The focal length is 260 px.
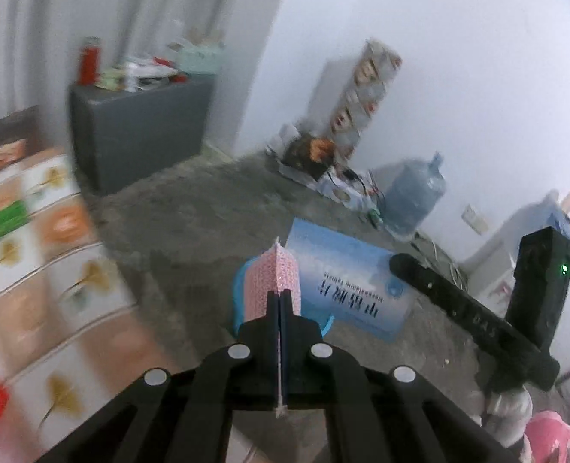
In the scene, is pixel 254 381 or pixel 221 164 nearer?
pixel 254 381

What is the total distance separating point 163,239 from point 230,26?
993 millimetres

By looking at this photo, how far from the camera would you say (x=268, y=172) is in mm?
1337

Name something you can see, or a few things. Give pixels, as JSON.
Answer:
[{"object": "pink sheet", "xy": [274, 282]}]

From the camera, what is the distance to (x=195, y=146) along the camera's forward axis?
3.830 feet

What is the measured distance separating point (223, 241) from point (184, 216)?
18.1 cm

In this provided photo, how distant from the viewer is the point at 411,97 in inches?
46.10

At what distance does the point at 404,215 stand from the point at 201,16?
4.816 feet

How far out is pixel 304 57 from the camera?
1154mm

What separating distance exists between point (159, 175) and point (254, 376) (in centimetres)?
113.3

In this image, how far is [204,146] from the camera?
1310mm

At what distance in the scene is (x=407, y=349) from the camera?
878 mm

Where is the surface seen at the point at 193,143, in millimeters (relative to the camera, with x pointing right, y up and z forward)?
(-430, 418, 1142)

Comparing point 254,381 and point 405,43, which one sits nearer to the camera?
point 254,381

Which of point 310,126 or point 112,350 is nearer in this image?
point 112,350

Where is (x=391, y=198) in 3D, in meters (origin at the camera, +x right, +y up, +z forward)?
(0.580, 0.179, 1.339)

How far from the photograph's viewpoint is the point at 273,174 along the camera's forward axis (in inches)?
52.49

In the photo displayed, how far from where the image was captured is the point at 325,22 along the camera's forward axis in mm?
1038
